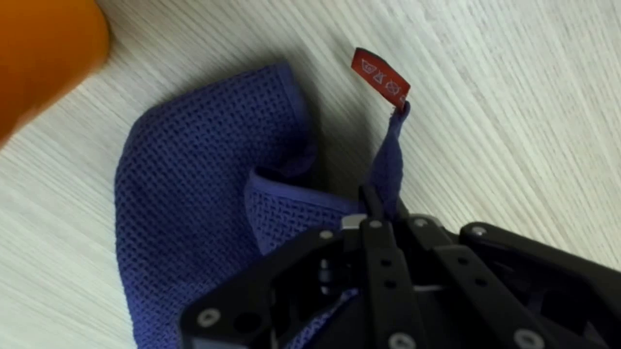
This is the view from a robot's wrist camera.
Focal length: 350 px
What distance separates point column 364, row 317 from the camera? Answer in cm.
~8.5 centimeters
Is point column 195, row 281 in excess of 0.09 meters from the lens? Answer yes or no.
yes
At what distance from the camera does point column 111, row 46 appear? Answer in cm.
~20.2 centimeters
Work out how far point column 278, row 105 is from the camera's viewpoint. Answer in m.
~0.195 meters
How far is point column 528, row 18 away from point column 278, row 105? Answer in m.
~0.146 meters
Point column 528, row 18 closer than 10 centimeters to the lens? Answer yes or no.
no
